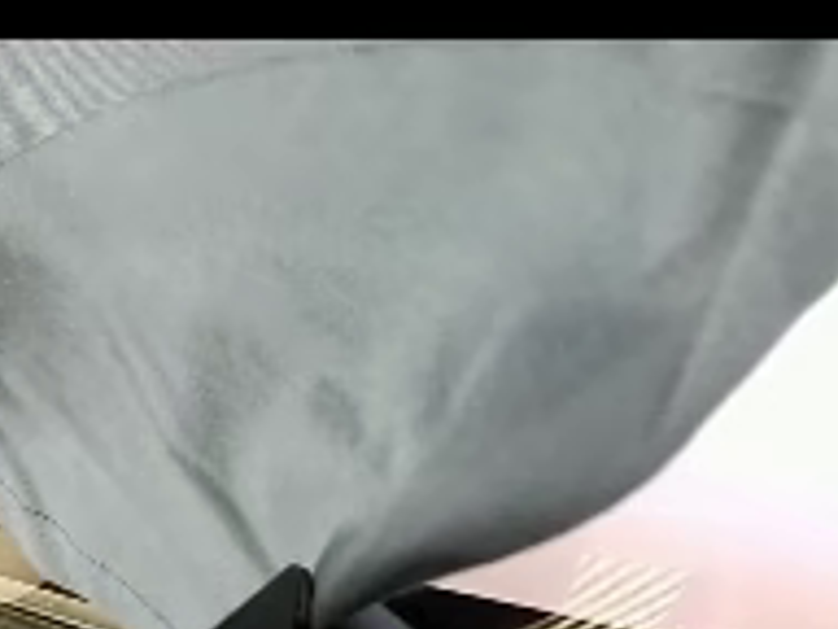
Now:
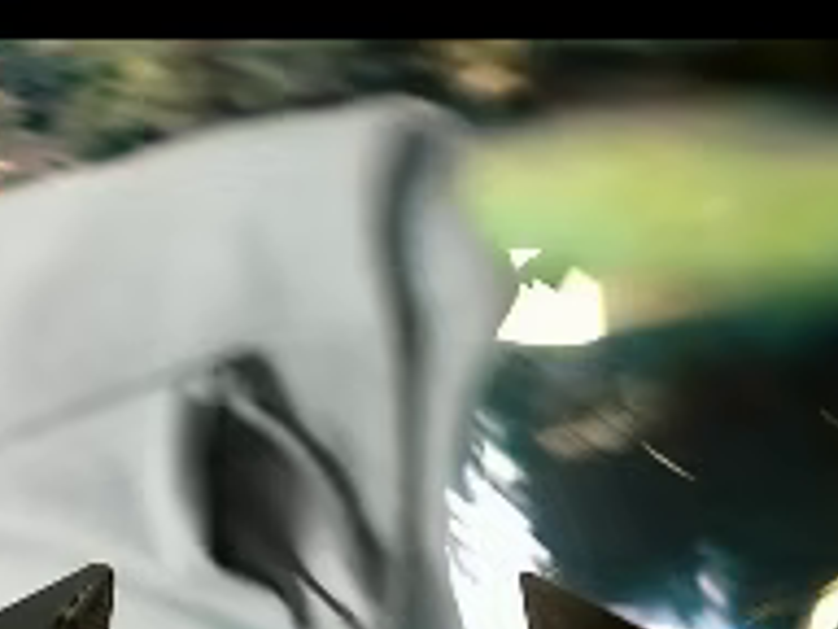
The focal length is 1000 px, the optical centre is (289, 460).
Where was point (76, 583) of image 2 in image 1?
on the gripper
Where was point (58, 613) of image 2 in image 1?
on the gripper
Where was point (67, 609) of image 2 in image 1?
on the gripper
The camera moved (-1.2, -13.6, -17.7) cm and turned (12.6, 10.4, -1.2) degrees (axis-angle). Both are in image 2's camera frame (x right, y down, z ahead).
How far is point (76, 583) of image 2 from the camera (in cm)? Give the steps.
Same point in image 1: it moves with the camera, so can't triangulate
Depth ≈ 15.4 cm
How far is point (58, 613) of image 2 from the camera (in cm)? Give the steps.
Same point in image 1: it moves with the camera, so can't triangulate
Depth ≈ 14.0 cm
